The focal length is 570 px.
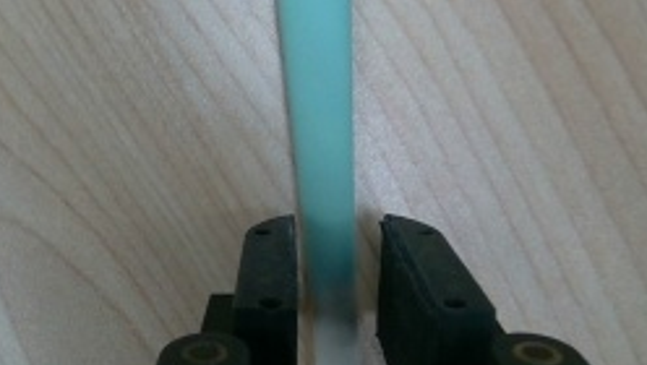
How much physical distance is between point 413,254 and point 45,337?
0.076 metres

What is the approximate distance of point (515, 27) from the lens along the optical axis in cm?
11.7

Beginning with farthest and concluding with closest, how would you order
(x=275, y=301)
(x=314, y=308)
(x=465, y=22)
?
(x=465, y=22)
(x=314, y=308)
(x=275, y=301)

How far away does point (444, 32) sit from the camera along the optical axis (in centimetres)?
11.6

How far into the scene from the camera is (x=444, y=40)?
11.6cm

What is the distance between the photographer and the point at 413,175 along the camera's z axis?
116mm

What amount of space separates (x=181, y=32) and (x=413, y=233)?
0.059 metres

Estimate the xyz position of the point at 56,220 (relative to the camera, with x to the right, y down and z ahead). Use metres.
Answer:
(-0.052, 0.007, 0.108)

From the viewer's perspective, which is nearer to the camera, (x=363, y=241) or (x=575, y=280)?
(x=363, y=241)

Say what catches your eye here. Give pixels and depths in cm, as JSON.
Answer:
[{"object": "utensil", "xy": [319, 82], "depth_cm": 10.2}]

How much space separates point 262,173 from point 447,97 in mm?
40

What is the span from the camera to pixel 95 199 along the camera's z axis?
10.9 centimetres

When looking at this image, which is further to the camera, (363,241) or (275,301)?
(363,241)

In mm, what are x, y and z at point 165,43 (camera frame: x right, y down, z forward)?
(-30, -27, 109)

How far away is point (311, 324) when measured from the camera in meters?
0.097

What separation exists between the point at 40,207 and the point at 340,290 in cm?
6.1

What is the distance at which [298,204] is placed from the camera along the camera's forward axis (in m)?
0.103

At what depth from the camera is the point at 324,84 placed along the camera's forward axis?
0.336ft
